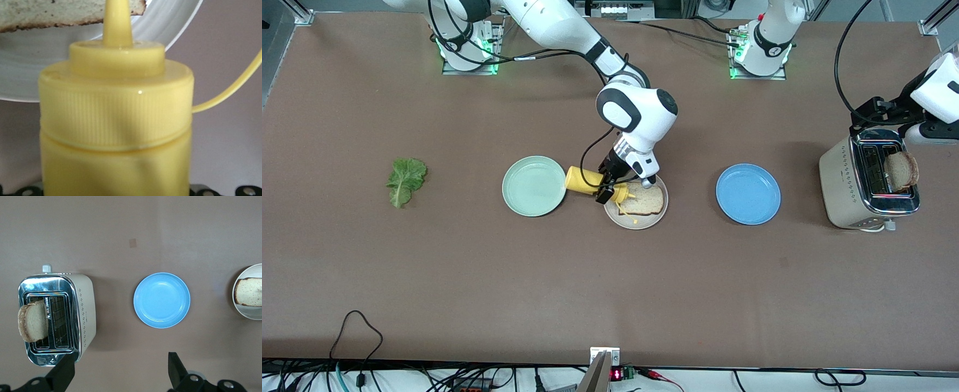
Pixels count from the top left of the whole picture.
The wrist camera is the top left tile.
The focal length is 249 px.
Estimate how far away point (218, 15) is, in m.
0.225
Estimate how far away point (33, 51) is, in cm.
16.3
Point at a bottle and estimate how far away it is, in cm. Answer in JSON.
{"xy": [118, 134], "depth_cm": 7.5}
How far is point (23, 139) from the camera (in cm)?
21.3
